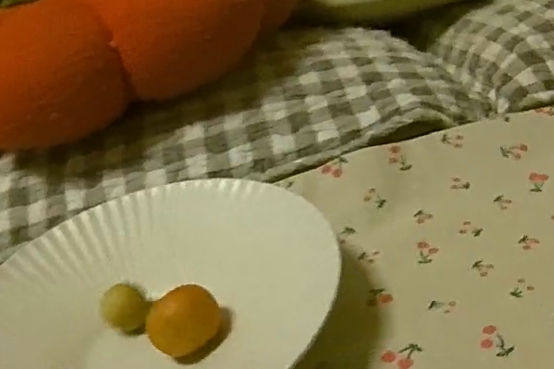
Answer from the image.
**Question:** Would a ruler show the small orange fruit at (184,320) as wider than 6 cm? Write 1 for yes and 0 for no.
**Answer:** 0

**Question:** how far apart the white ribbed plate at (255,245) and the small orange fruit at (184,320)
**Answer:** It's about 6.4 cm.

